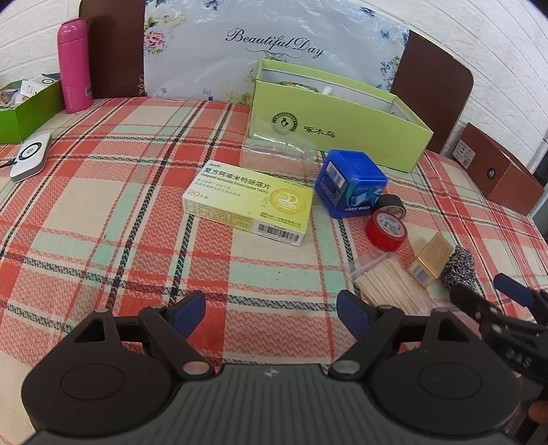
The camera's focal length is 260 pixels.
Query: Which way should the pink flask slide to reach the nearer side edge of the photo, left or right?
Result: left
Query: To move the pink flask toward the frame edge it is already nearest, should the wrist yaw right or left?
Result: right
